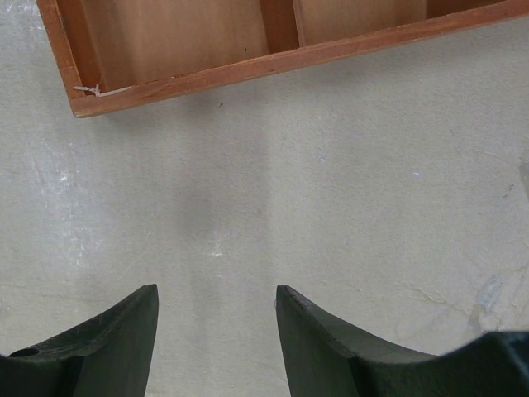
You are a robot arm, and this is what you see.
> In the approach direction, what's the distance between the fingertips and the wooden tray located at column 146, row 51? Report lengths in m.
0.090 m more.
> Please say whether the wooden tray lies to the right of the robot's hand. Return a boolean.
False
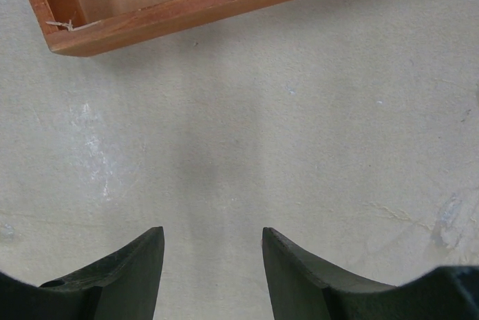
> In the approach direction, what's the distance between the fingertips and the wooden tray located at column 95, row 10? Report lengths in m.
0.083 m more.
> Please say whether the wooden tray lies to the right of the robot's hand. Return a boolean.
False
